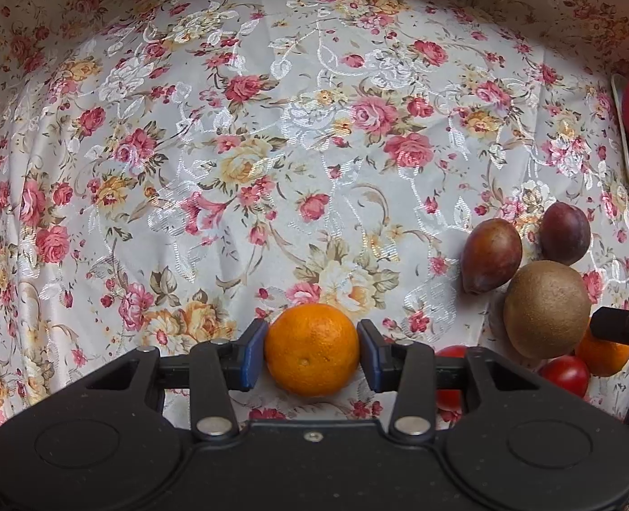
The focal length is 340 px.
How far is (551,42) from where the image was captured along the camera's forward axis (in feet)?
0.681

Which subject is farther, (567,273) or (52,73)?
(52,73)

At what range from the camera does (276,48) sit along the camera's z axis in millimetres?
194

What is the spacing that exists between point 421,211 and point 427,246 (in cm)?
2.0

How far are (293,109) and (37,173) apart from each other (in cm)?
17.3

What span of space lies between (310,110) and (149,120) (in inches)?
4.04

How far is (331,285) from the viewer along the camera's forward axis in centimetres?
17.0

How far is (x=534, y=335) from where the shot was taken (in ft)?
0.453

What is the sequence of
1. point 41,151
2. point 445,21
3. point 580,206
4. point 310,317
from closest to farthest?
point 310,317
point 41,151
point 580,206
point 445,21

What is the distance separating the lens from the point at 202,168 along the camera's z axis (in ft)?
0.588

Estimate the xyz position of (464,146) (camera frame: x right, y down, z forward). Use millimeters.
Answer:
(93, -67, 185)

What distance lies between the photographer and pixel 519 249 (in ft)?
0.481

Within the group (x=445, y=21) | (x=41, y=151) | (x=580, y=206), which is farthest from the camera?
(x=445, y=21)

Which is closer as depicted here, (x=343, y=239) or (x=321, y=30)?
(x=343, y=239)

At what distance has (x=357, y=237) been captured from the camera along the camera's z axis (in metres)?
0.174

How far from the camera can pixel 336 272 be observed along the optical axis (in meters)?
0.171

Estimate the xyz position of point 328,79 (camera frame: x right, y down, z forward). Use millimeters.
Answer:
(9, -109, 190)

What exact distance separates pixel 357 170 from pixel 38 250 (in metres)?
0.200

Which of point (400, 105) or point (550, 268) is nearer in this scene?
point (550, 268)

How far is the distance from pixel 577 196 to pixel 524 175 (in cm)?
5.5

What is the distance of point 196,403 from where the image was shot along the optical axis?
0.223 feet

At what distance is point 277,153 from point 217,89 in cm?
6.3

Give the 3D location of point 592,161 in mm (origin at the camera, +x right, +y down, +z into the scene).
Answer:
(220, -72, 190)
